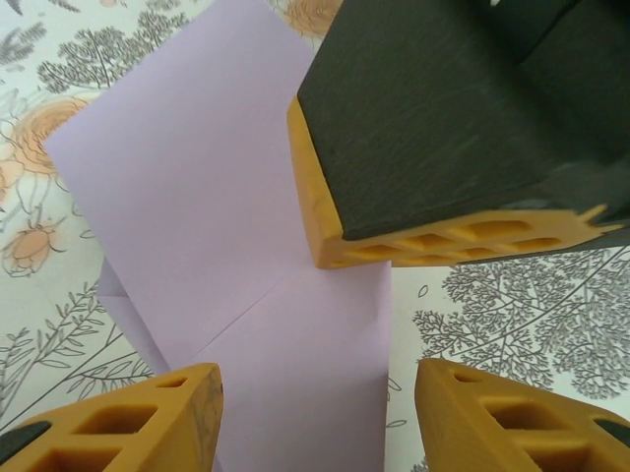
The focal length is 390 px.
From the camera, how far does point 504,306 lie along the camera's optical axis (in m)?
0.145

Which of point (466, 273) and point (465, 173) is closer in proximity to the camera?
point (465, 173)

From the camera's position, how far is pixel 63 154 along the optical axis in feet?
0.470

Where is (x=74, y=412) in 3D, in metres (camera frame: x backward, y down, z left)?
(-0.068, 0.031, 0.042)

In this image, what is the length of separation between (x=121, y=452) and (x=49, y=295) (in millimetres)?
105

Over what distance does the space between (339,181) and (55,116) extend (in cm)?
16.4

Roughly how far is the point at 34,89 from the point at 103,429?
0.573 ft

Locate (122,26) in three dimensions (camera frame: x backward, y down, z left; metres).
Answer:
(-0.200, -0.110, 0.098)

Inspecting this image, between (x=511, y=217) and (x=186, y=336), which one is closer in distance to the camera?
(x=511, y=217)

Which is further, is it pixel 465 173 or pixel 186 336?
pixel 186 336

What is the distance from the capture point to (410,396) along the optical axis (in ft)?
0.424

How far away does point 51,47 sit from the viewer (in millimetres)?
191

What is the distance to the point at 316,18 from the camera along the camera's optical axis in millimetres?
211

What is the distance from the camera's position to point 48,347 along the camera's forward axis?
13.0 centimetres

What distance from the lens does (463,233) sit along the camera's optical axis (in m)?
0.062

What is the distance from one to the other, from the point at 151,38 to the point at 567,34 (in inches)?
7.99

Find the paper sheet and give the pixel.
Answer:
[196, 196]

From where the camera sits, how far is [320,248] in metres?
0.076
